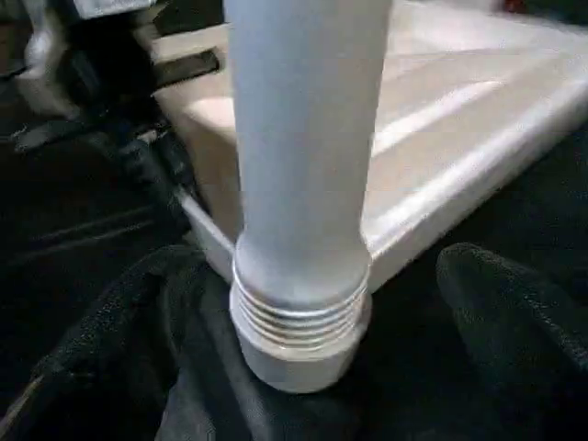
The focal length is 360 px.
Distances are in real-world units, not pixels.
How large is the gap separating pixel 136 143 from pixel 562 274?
271mm

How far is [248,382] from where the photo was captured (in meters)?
0.18

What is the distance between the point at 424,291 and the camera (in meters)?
0.22

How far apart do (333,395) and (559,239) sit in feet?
0.64

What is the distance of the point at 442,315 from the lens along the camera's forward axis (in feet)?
0.68

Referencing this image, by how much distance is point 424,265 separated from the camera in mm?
223

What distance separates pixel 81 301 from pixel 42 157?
0.563 ft

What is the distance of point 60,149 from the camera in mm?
316

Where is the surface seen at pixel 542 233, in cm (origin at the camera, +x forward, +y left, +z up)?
(25.2, -17.4, -0.8)

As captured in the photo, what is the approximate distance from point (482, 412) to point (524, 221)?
0.15 meters

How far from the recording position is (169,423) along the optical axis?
0.532ft

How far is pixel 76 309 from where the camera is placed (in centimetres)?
20.2

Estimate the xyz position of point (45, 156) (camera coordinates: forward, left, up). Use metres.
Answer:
(0.308, 0.215, 0.057)

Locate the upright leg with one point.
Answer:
(303,137)

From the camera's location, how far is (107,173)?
29.7 centimetres
